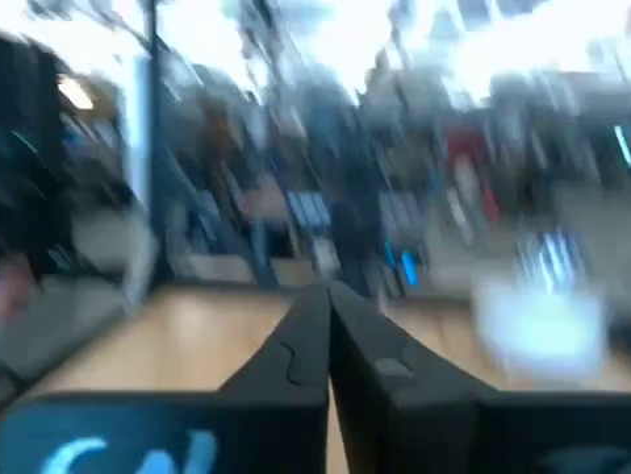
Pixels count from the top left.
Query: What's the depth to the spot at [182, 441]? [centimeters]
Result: 3.4 centimeters
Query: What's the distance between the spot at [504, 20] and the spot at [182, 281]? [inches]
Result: 75.9 inches
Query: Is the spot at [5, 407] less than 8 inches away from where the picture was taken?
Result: nope
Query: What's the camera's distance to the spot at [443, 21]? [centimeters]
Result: 191.9 centimeters
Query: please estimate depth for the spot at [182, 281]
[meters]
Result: 0.749 meters
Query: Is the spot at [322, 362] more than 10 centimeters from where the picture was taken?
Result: nope
